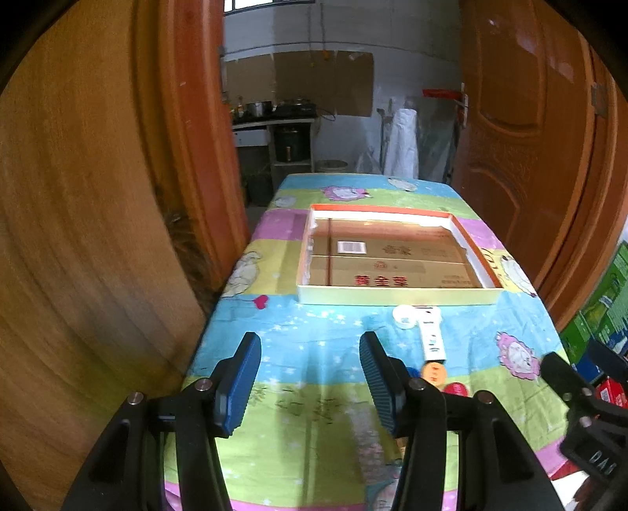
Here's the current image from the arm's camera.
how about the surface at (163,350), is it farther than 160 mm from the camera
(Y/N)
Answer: Y
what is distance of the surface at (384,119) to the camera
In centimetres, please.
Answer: Close to 169.3 cm.
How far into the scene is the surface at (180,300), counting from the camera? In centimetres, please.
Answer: Roughly 24.7 cm.
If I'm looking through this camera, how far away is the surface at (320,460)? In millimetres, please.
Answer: It's roughly 167 mm from the lens.
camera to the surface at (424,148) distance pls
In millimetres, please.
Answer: It's about 1533 mm away.
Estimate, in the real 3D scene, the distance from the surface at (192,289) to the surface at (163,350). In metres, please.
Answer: 0.093 m
